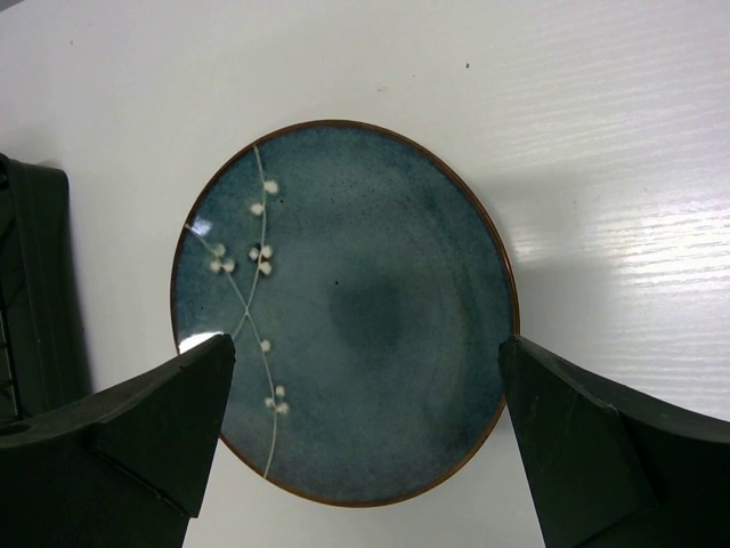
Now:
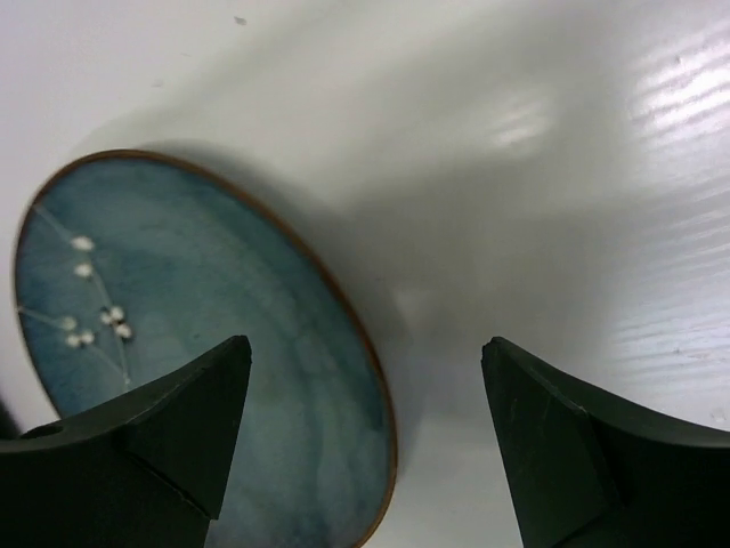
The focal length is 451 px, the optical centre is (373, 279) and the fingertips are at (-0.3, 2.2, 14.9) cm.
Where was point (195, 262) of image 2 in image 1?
[367, 221]
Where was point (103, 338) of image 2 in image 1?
[242, 270]
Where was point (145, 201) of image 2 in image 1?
[351, 164]
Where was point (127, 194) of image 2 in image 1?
[338, 156]
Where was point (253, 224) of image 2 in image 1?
[448, 197]
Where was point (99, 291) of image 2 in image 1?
[262, 229]
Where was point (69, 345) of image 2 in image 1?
[210, 268]
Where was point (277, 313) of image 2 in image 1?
[426, 273]
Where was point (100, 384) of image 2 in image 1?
[221, 309]
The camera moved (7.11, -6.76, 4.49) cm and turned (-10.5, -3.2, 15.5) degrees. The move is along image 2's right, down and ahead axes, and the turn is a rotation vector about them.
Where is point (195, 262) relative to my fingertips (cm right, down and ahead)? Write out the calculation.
Same point in image 1: (367, 221)
Lens distortion: small
Corrected for the turn = (367, 221) rotated by (10.5, 3.2, -15.5) degrees = (365, 135)
Disparity in x = 365 − 195 = 170 px
Pixels from centre = 365 − 373 = -8 px
Depth = (focal length × move right − pixels from centre × move ahead) ÷ disparity = (451 × 7.11 − (-8) × 4.49) ÷ 170 = (3206.61 − (-35.92)) ÷ 170 = 3242.53 ÷ 170 = 19.1 cm
Right of the camera = (x − centre x) × depth ÷ focal length = (195 − 373) × 19.1 ÷ 451 = -7.5 cm
Down from the camera = (y − centre y) × depth ÷ focal length = (262 − 279) × 19.1 ÷ 451 = -0.7 cm
Offset = (right, down, depth) − fingertips = (-7.5, -0.7, 19.1) − (-0.3, 2.2, 14.9) = (-7.2, -2.9, 4.2) cm
Between the fingers? no
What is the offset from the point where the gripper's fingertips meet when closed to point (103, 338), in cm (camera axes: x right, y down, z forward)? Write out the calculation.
Same point in image 1: (242, 270)
Lens distortion: small
Corrected for the turn = (242, 270) rotated by (10.5, 3.2, -15.5) degrees = (258, 220)
Disparity in x = 258 − 103 = 155 px
Pixels from centre = 258 − 373 = -115 px
Depth = (focal length × move right − pixels from centre × move ahead) ÷ disparity = (451 × 7.11 − (-115) × 4.49) ÷ 155 = (3206.61 − (-516.35)) ÷ 155 = 3722.96 ÷ 155 = 24.0 cm
Right of the camera ≈ -14.5 cm
Down from the camera ≈ 3.2 cm
Offset = (right, down, depth) − fingertips = (-14.5, 3.2, 24.0) − (-0.3, 2.2, 14.9) = (-14.2, 1.0, 9.1) cm
Between the fingers? no
